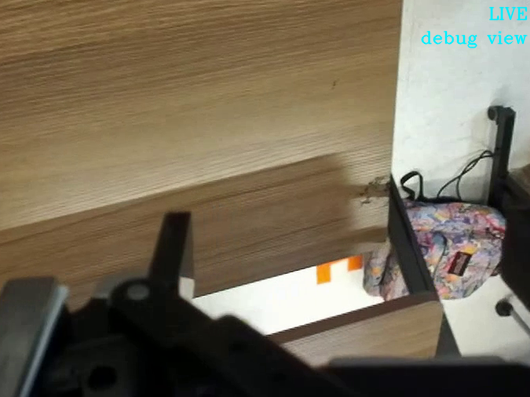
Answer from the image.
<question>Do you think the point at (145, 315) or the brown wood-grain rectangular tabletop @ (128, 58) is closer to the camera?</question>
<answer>the point at (145, 315)</answer>
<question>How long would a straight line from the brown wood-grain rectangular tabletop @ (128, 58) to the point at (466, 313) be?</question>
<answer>71.7 inches</answer>
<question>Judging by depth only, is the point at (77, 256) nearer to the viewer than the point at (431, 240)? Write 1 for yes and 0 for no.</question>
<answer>1</answer>
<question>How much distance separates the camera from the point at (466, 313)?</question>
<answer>79.7 inches</answer>
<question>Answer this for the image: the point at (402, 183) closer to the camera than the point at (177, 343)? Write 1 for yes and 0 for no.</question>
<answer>0</answer>
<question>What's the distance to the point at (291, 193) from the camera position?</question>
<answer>24.2 inches</answer>
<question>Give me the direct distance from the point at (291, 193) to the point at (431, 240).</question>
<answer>43.0 inches</answer>
